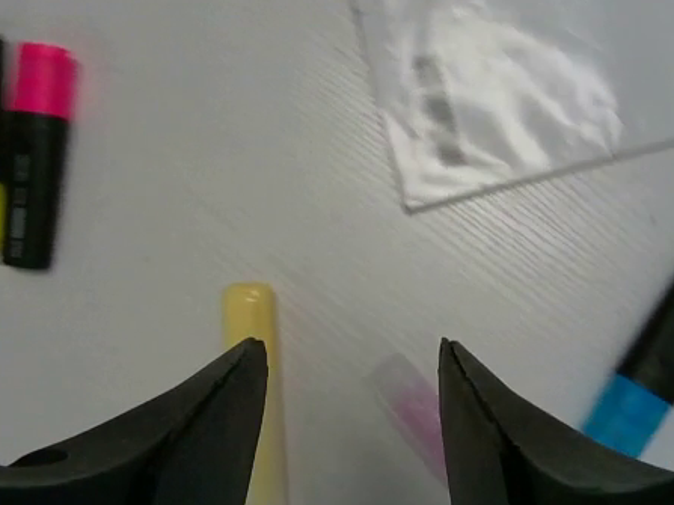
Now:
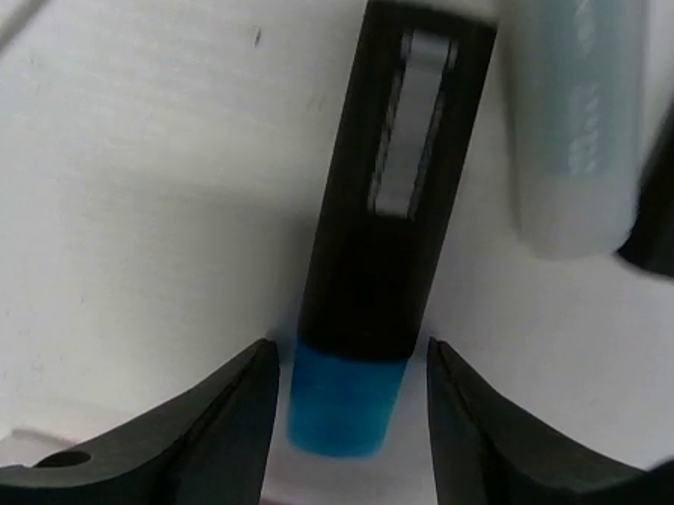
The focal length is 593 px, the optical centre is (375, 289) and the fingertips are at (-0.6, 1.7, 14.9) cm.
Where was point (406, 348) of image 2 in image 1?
[672, 396]
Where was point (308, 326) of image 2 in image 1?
[625, 362]
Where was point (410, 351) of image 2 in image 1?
[673, 400]
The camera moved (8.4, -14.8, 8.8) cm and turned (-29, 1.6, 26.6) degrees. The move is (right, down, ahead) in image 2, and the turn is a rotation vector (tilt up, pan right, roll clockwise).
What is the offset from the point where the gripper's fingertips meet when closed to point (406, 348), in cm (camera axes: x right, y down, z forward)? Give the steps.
Match in image 1: (672, 396)
Lens distortion: small
Without the rotation = (672, 396) rotated by (29, -1.6, -26.6) degrees = (624, -59)
Disparity in y = -59 - 348 = -407 px
Pixels from centre = -59 - 289 = -348 px
Depth = (focal length · move down - pixels from centre · move ahead) / disparity = (593 · (-14.8) - (-348) · 8.8) / (-407) = (-8776.4 - (-3062.4)) / (-407) = -5714 / (-407) = 14.0 cm
Right of the camera = (x - centre x) · depth / focal length = (406 - 375) · 14.0 / 593 = 0.7 cm
Down from the camera = (y - centre y) · depth / focal length = (348 - 289) · 14.0 / 593 = 1.4 cm
Offset = (right, down, depth) - fingertips = (0.7, 1.4, 14.0) - (-0.6, 1.7, 14.9) = (1.3, -0.3, -0.9) cm
Is that point where the fingertips would close? yes
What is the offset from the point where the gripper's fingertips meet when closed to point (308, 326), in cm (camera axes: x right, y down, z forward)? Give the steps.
Match in image 1: (625, 362)
Lens distortion: small
Without the rotation = (625, 362) rotated by (29, -1.6, -26.6) degrees = (567, -74)
Disparity in y = -74 - 326 = -400 px
Pixels from centre = -74 - 289 = -363 px
Depth = (focal length · move down - pixels from centre · move ahead) / disparity = (593 · (-14.8) - (-363) · 8.8) / (-400) = (-8776.4 - (-3194.4)) / (-400) = -5582 / (-400) = 14.0 cm
Right of the camera = (x - centre x) · depth / focal length = (308 - 375) · 14.0 / 593 = -1.6 cm
Down from the camera = (y - centre y) · depth / focal length = (326 - 289) · 14.0 / 593 = 0.9 cm
Offset = (right, down, depth) - fingertips = (-1.6, 0.9, 14.0) - (-0.6, 1.7, 14.9) = (-1.0, -0.8, -0.9) cm
Is that point where the fingertips would close? maybe
